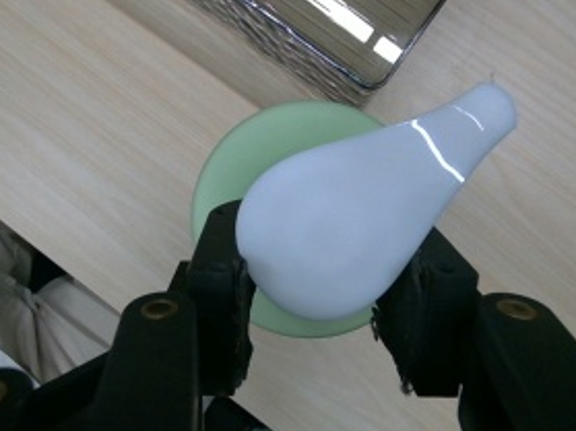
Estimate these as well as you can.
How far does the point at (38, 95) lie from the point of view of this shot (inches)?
It's about 13.0 in away.
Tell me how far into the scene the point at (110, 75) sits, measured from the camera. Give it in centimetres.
That's 32.9 cm.
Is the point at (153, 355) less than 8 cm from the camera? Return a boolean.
True
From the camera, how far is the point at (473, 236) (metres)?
Roughly 0.328 m from the viewpoint.
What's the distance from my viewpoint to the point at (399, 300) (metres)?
Roughly 0.092 m from the viewpoint.
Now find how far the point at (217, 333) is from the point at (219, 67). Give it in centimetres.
approx 28.2 cm
